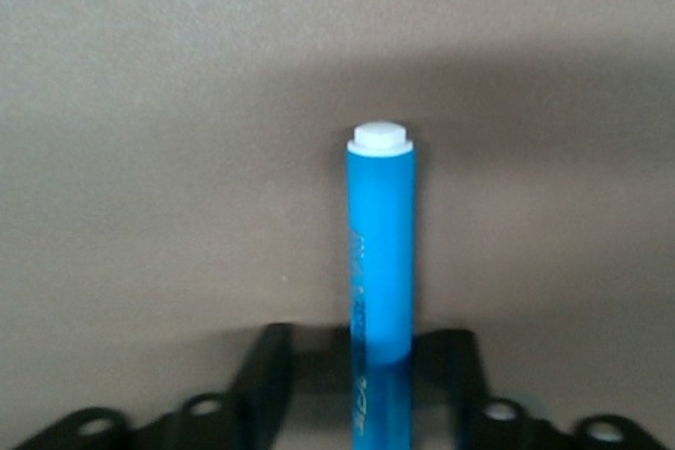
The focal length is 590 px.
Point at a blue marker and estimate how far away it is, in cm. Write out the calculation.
Position in the image: (380, 158)
Endpoints: (351, 315), (412, 315)
Size in pixels = 412 - 351 = 61 px
Actual size: about 1.5 cm
Distance = focal length * actual size / size in pixels = 590 * 1.5 / 61 = 14.5 cm
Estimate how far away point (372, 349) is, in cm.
14.4
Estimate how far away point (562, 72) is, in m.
0.141
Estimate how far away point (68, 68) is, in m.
0.143
